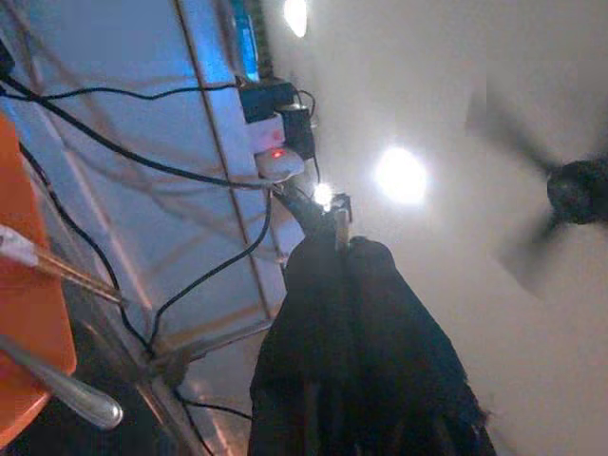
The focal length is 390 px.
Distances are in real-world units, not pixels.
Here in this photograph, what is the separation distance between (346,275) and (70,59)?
40.8 centimetres

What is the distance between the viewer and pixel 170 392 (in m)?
0.588

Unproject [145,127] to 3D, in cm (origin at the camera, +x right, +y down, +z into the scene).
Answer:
(-17.7, -11.3, 42.1)

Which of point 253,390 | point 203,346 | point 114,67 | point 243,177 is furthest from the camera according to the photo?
point 203,346

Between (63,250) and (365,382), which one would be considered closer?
(365,382)

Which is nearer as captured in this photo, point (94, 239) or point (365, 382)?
point (365, 382)

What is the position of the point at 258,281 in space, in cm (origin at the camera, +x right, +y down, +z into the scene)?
(-7.4, 7.9, 59.8)

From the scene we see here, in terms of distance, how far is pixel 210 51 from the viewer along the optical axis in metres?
0.406

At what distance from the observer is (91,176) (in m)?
0.436

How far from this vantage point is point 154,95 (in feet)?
1.333

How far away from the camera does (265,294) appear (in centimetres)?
61.2

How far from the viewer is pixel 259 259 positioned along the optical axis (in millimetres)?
576

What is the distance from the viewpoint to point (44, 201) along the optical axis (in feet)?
1.209

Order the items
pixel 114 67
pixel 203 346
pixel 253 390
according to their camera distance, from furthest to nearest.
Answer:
pixel 203 346
pixel 114 67
pixel 253 390

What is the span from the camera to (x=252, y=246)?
55.7 cm

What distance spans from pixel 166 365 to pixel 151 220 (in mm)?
215

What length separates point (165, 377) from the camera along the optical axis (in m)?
0.578

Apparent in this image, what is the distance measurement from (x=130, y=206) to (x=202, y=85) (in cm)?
17.6

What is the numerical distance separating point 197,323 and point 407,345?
0.579m

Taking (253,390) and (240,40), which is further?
(240,40)

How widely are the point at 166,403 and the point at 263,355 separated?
0.594m

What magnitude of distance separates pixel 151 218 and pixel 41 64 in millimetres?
203

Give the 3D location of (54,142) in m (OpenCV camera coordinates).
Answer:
(-0.263, -0.092, 0.399)
